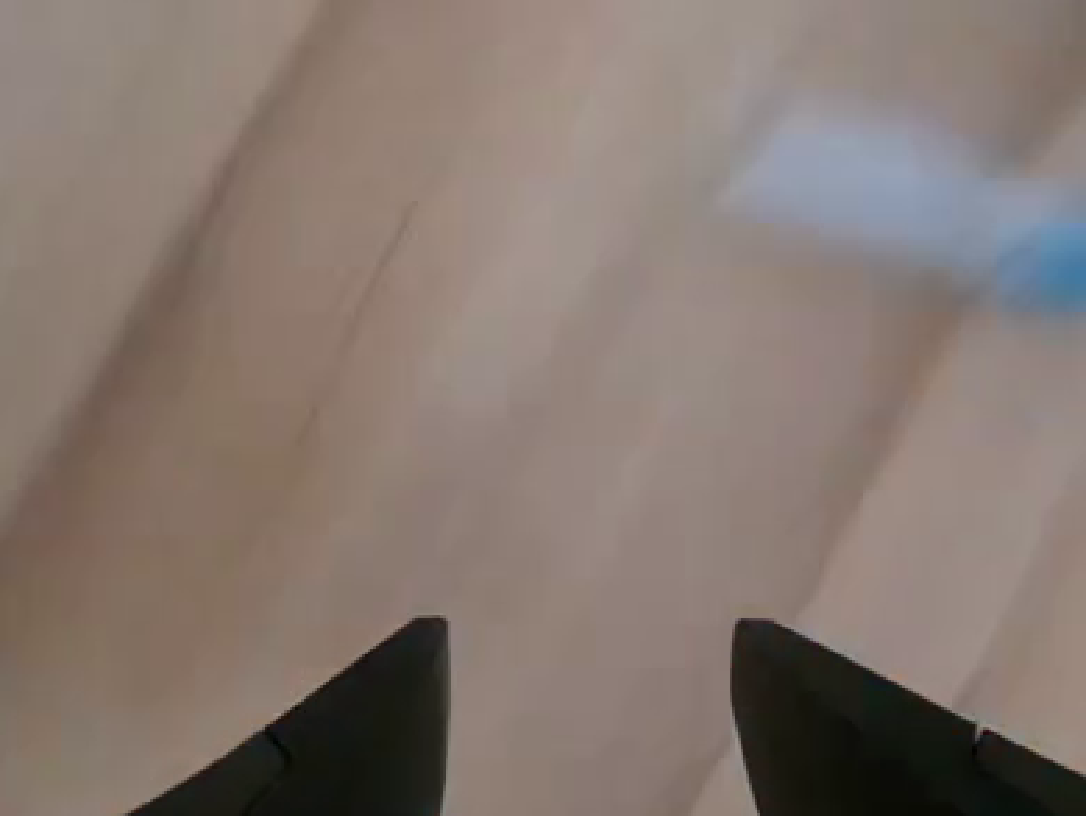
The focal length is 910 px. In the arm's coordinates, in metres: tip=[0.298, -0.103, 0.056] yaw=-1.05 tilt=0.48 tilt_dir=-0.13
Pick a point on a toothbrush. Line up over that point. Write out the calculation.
Toothbrush: at (875, 182)
Going straight down, the gripper lands at: (467, 620)
Offset right in the picture: about 0.087 m
Offset up in the picture: about 0.091 m
Picture right, in the arm's axes = (cos(yaw), sin(yaw)) = (cos(-1.05), sin(-1.05)) = (0.498, -0.867)
Picture up, in the arm's axes = (-sin(yaw), cos(yaw)) = (0.867, 0.498)
Move = offset right * picture right + offset up * picture up = 0.087 * (0.498, -0.867) + 0.091 * (0.867, 0.498) = (0.122, -0.030) m
New position = tip + move = (0.298, -0.103) + (0.122, -0.030) = (0.420, -0.133) m
Distance to move = sqrt(0.122^2 + (-0.030)^2) = 0.126 m
Lined up before the move (within 0.02 m)? 0.126 >= 0.02, so no
